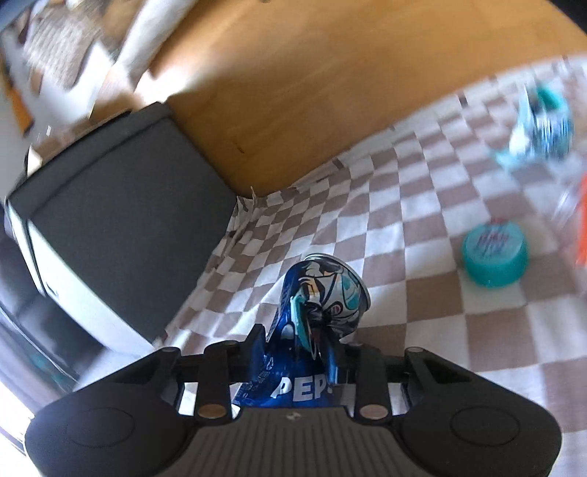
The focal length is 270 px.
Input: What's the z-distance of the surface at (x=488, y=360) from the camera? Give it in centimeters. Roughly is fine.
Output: 11cm
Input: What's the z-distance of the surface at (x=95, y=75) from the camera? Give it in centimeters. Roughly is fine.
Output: 45cm
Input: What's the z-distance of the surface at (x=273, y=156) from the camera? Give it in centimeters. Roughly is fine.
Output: 49cm
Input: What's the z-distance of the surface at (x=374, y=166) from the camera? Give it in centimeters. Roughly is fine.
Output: 37cm
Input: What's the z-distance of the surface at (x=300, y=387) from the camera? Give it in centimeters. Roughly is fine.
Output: 12cm
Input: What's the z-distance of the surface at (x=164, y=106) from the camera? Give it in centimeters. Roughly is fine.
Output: 45cm
